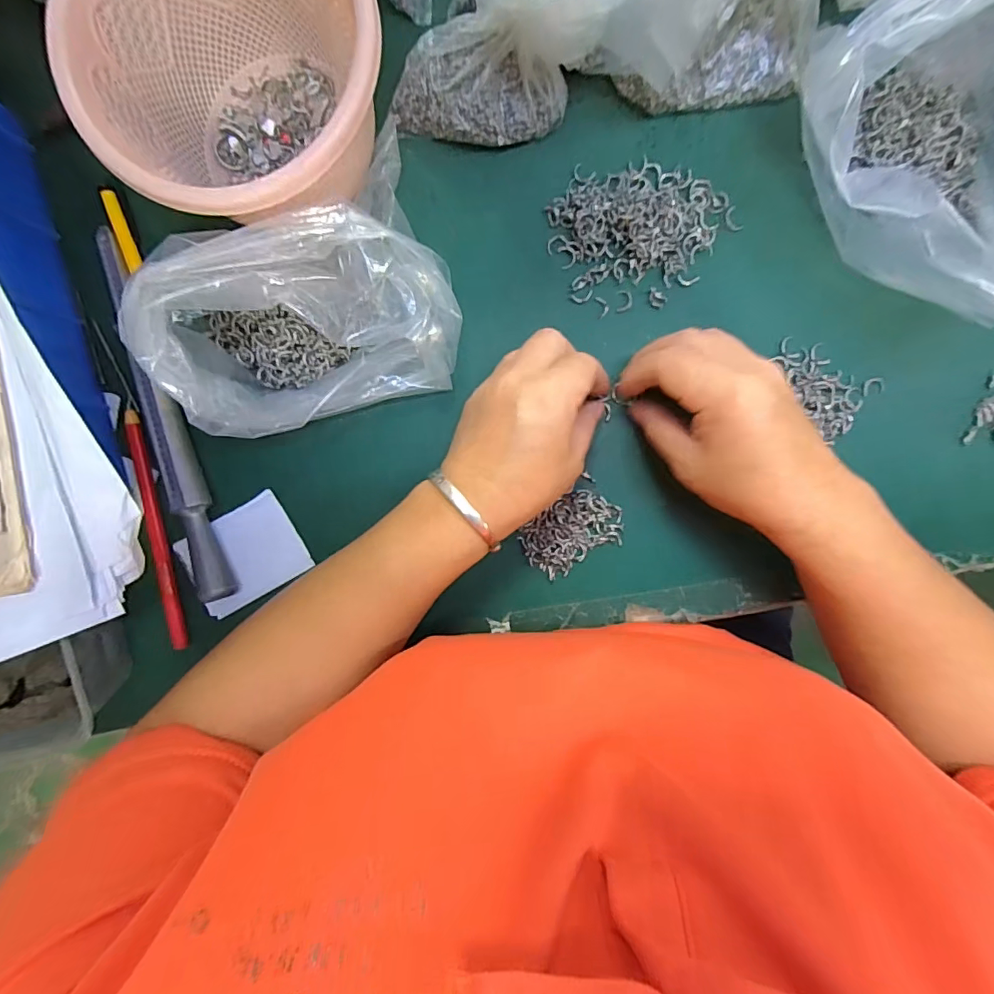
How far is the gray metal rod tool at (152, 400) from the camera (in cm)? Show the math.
Opposite edges: (100, 228), (221, 599)
Physical span parallel to the image plane ≈ 24.7 cm
Span in the image = √((221 - 100)² + (599 - 228)²) = 390 px
Focal length ≈ 490 px
Depth = focal length × physical span / span in the image = 490 × 24.7 / 390 = 31.0 cm
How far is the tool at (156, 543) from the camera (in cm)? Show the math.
Opposite edges: (129, 408), (182, 649)
Physical span parallel to the image plane ≈ 16.1 cm
Span in the image = √((182 - 129)² + (649 - 408)²) = 247 px
Depth = focal length × physical span / span in the image = 490 × 16.1 / 247 = 31.9 cm
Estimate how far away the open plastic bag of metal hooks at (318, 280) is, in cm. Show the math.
Opposite edges: (127, 350), (453, 287)
Physical span parallel to the image plane ≈ 18.3 cm
Span in the image = √((453 - 127)² + (350 - 287)²) = 332 px
Depth = focal length × physical span / span in the image = 490 × 18.3 / 332 = 27.0 cm
